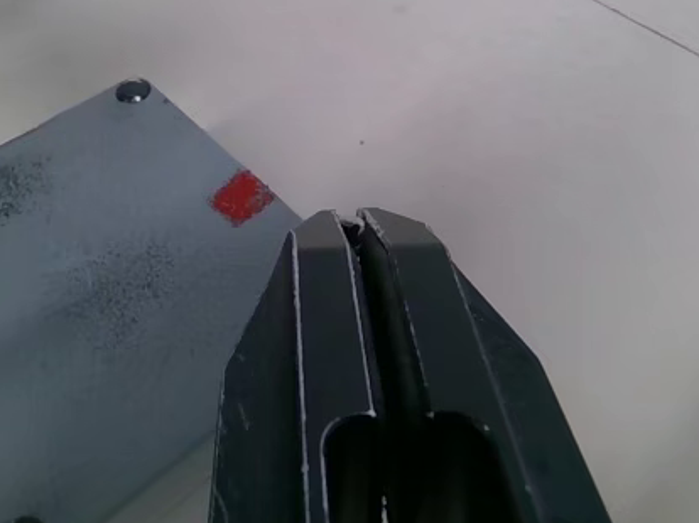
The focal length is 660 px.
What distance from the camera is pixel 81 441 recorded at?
0.100 metres

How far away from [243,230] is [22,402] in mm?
48

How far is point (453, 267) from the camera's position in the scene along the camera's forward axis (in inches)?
3.00

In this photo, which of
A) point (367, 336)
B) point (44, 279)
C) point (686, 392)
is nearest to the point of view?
point (367, 336)

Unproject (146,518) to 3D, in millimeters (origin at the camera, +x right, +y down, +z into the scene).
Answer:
(-32, 40, 105)

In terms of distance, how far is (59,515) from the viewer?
0.094m

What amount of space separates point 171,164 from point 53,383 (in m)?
0.050

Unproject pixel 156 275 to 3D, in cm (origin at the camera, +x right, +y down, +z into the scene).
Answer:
(-3.5, 0.3, 11.7)

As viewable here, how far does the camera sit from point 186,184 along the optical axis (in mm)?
130

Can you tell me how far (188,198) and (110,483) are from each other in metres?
0.054

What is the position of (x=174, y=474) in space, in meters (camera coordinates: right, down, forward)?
(-0.027, 0.032, 0.101)

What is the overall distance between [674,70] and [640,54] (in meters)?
0.013

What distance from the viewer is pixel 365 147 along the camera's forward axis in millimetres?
220

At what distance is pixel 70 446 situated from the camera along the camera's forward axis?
0.099 m

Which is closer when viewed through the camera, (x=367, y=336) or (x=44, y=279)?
(x=367, y=336)

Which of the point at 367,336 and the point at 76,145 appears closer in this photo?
the point at 367,336

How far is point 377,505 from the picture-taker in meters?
0.066

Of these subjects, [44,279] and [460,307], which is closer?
[460,307]

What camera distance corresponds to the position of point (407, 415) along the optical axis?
6.4 centimetres

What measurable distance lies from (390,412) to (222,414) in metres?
0.016

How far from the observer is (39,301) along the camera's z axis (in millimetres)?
112

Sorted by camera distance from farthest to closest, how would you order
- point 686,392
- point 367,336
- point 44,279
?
point 686,392 > point 44,279 > point 367,336

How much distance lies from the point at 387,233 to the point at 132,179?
68mm
